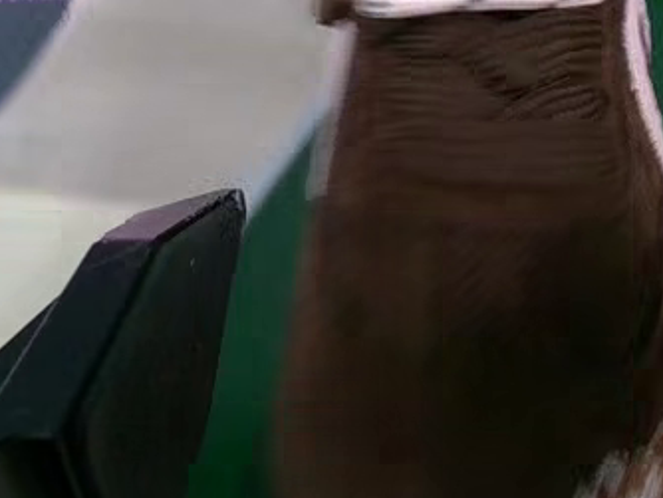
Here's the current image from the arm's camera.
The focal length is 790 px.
Depth reading at the spot at (139, 342) in cm? Number only. -> 7.5
Is the spot at (662, 316) or the spot at (157, 479) the nearer one? -> spot at (157, 479)
From the camera, how far is the spot at (489, 387) in cm? Number only. -> 11.6
The spot at (642, 90) to the spot at (415, 129), how far in cm? Number only. -> 4.0
Give me the depth of the spot at (568, 391). Answer in cm. Number only. -> 11.3
